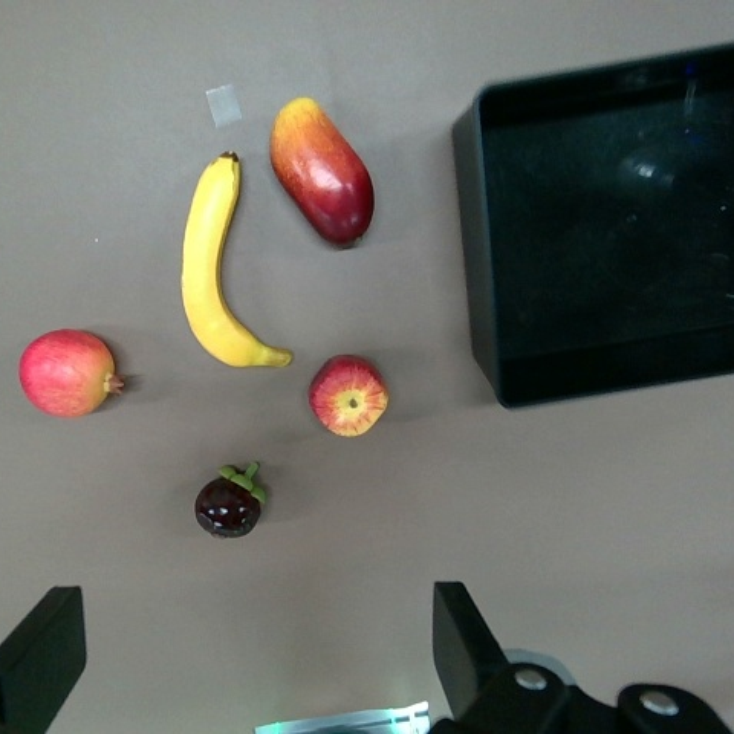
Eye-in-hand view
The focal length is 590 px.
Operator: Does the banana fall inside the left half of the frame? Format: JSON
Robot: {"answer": "yes"}
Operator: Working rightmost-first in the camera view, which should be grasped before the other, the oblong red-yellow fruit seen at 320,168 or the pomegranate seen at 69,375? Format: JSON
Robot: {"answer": "the oblong red-yellow fruit"}
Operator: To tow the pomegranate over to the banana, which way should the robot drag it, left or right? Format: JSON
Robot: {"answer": "right"}
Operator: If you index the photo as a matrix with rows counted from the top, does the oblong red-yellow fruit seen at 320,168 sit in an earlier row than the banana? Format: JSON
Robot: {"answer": "yes"}
